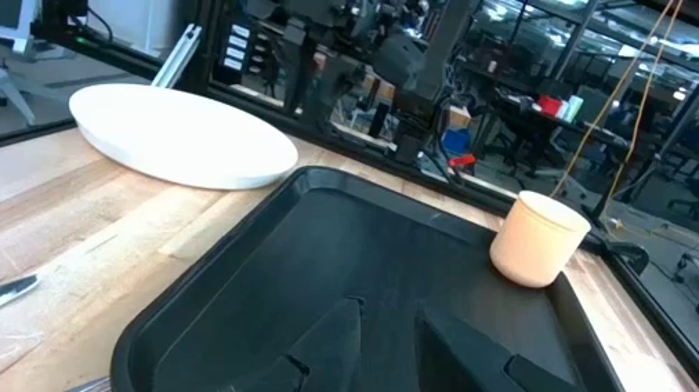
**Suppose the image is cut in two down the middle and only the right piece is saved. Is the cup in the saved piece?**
yes

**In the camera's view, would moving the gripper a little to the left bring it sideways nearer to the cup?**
no

